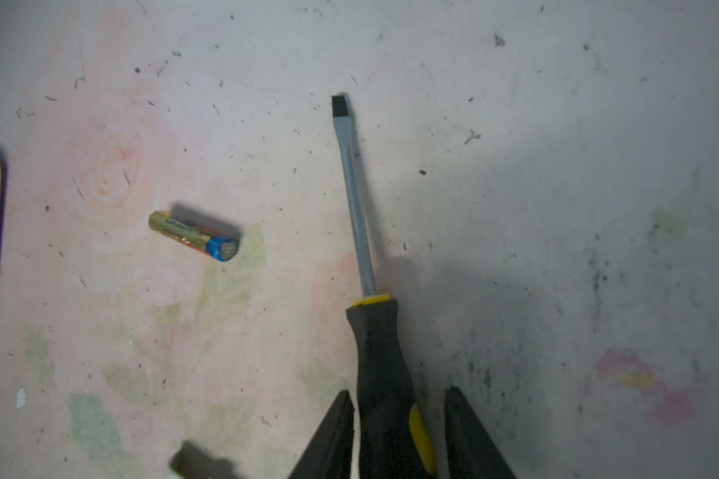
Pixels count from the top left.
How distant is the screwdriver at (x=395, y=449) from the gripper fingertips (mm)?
Approx. 15 millimetres.

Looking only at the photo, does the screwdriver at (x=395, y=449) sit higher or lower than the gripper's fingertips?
Lower.

